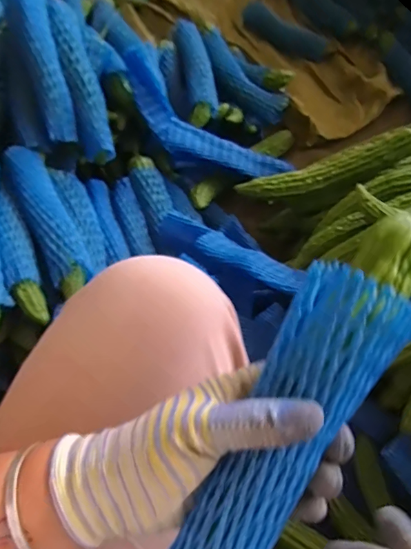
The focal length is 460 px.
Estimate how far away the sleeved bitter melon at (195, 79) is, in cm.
87.6
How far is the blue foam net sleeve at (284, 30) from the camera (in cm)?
104.7
